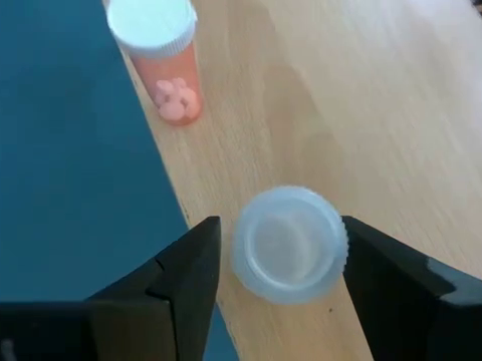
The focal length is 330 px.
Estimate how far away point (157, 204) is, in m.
0.29
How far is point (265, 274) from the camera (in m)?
0.09
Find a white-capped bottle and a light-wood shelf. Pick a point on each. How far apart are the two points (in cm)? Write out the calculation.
White-capped bottle: pixel (288, 244), depth ≈ 9.2 cm
Light-wood shelf: pixel (419, 150), depth ≈ 15.9 cm
Offset across the image ≈ 7.7 cm
Depth offset = 15.9 − 9.2 = 6.7 cm
Total distance = √(offset across the image² + depth offset²) = √(7.7² + 6.7²) = 10.2 cm
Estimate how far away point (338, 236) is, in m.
0.09
